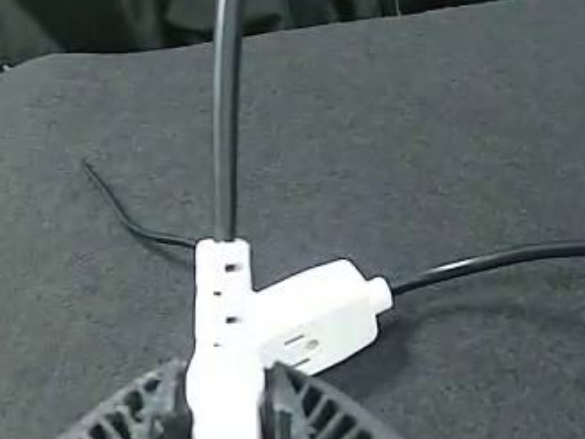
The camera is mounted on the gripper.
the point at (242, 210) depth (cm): 33
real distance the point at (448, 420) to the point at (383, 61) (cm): 20
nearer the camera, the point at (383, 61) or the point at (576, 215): point at (576, 215)
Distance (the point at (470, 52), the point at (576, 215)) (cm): 12
